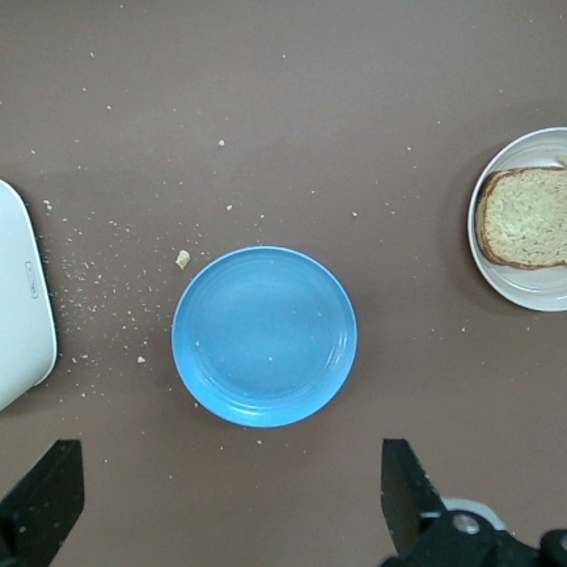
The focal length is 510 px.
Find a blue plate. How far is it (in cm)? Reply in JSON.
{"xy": [263, 330], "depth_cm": 55.9}
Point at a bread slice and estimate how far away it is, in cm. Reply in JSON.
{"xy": [540, 219], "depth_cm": 54.2}
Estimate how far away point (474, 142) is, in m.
0.55
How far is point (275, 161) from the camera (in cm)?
54.8
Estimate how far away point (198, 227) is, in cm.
55.1
